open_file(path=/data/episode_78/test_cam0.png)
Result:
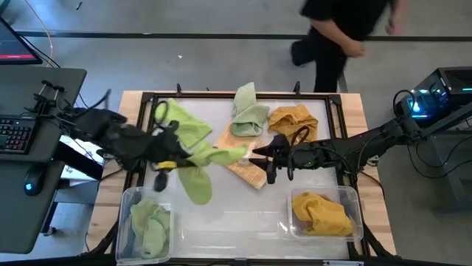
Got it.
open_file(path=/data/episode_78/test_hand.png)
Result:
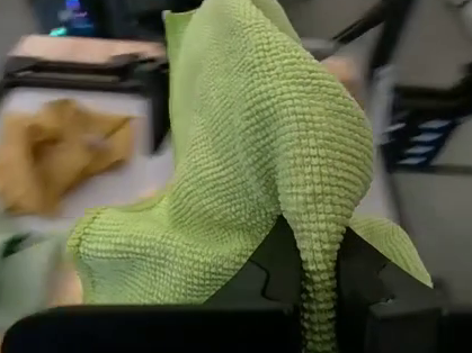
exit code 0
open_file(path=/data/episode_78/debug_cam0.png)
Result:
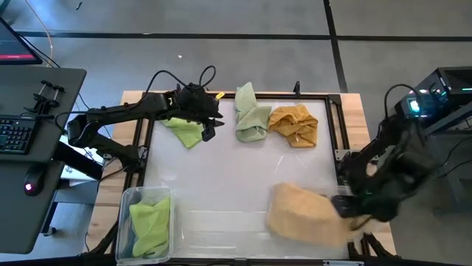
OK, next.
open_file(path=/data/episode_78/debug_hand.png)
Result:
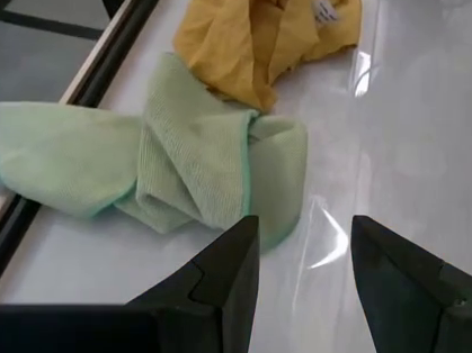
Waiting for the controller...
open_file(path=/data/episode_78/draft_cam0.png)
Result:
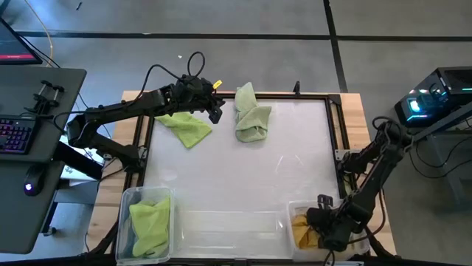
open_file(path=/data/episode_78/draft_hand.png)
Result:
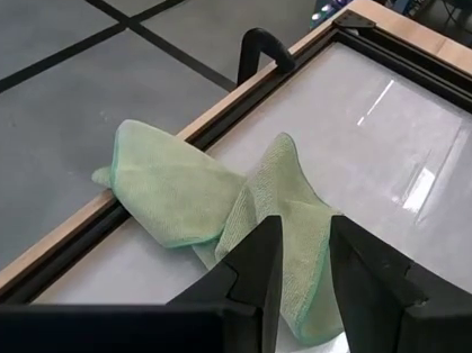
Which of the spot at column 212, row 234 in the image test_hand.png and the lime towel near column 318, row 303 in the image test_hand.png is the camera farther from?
spot at column 212, row 234 in the image test_hand.png
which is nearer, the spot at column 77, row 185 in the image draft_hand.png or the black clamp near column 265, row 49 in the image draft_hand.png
black clamp near column 265, row 49 in the image draft_hand.png
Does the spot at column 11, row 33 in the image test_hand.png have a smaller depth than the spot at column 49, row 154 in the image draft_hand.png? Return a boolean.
false
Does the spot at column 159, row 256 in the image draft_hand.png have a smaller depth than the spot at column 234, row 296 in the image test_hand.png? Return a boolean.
false
